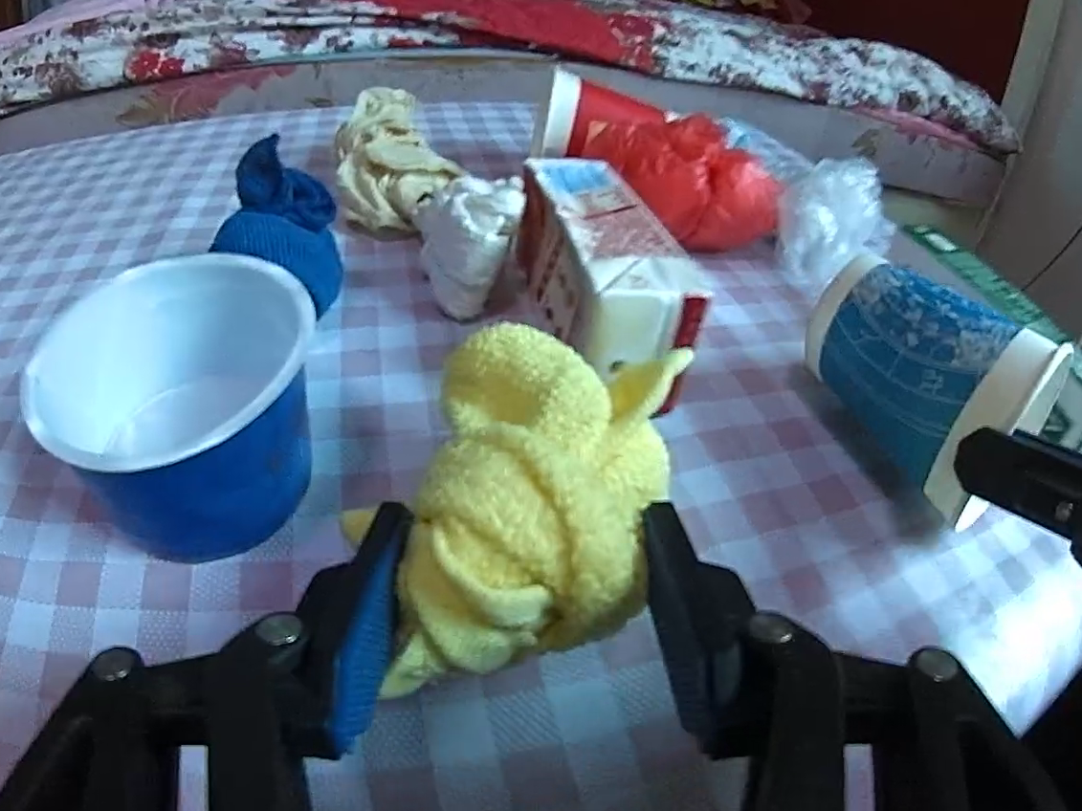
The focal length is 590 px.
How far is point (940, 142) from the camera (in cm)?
69.8
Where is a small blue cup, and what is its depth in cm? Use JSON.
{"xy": [170, 383], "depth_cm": 17.1}
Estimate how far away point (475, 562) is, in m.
0.10
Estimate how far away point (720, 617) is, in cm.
7.9
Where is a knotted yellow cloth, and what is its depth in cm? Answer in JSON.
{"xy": [521, 556], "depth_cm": 9.7}
